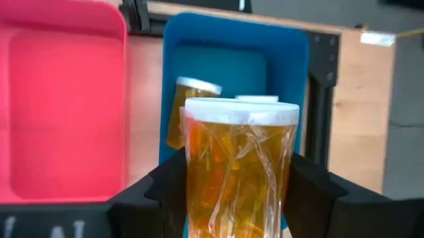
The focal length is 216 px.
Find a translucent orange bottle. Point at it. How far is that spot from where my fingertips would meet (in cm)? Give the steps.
Where the fingertips would meet: pixel (232, 155), depth ≈ 10.9 cm
Translucent orange bottle: pixel (239, 172), depth ≈ 7.6 cm
Forward = object depth - fingertip depth = 7.6 - 10.9 = -3.3 cm
Right of the fingertips ≈ -0.1 cm
Down from the fingertips ≈ 0.0 cm
Total distance = sqrt(forward^2 + right^2 + down^2) = sqrt((-3.3)^2 + (-0.1)^2 + 0.0^2) = 3.3 cm
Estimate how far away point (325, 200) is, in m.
0.063
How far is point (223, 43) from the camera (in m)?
0.229
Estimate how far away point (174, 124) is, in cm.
21.6
